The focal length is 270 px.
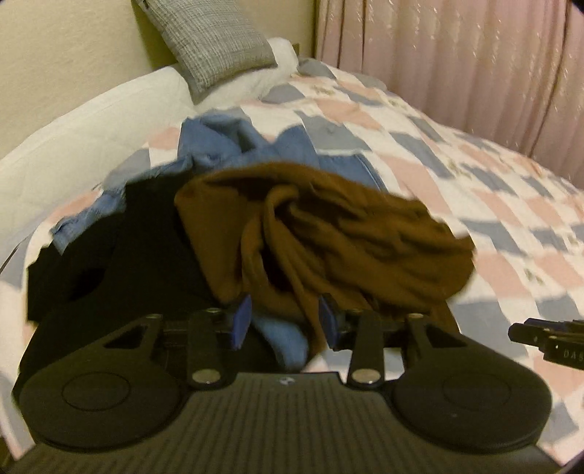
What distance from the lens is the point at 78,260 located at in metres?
0.228

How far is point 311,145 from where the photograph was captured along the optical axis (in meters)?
0.397

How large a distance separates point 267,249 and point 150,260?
127 millimetres

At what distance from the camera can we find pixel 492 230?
507 mm

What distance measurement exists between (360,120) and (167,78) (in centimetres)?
53.1

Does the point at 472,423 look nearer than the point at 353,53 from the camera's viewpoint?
Yes

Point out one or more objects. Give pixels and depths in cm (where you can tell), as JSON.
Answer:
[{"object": "blue garment", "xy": [248, 146]}, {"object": "white headboard cushion", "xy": [91, 120], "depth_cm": 44.3}, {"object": "crumpled brown garment", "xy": [329, 233], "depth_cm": 26.8}, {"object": "grey pillow", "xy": [215, 40], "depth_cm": 60.0}]

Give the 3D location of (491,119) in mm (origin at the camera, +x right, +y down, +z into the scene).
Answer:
(1202, -685, 1188)

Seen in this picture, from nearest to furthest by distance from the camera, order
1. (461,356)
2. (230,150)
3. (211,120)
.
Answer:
(461,356) < (230,150) < (211,120)

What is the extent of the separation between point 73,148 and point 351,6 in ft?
5.224

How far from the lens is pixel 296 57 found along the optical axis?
1.019 metres

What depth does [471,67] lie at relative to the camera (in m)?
1.063

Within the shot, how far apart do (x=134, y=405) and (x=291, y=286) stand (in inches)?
8.05

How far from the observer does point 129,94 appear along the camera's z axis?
0.518m

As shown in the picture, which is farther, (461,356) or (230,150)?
(230,150)

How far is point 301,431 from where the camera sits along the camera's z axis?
44mm

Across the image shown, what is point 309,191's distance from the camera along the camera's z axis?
264 mm

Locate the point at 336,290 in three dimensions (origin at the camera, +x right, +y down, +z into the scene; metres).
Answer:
(0.048, 0.057, 0.271)
